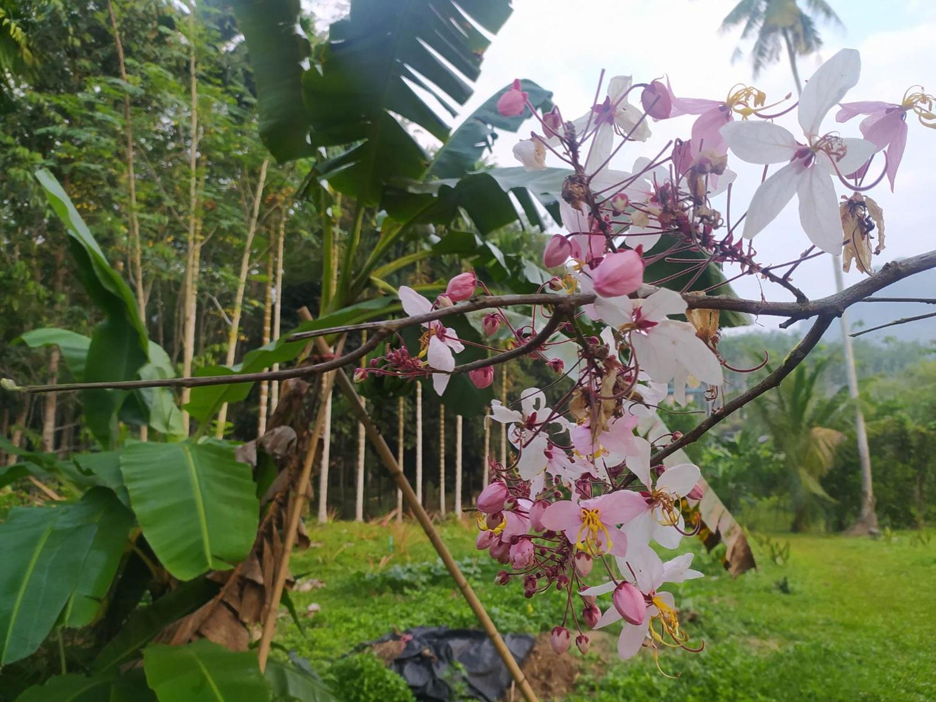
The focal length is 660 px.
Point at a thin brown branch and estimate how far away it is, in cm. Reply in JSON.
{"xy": [755, 389], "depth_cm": 26.8}
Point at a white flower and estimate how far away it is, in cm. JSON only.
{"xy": [803, 157], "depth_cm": 25.1}
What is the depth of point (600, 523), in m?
0.261
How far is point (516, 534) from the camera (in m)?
0.297
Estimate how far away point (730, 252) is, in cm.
26.2
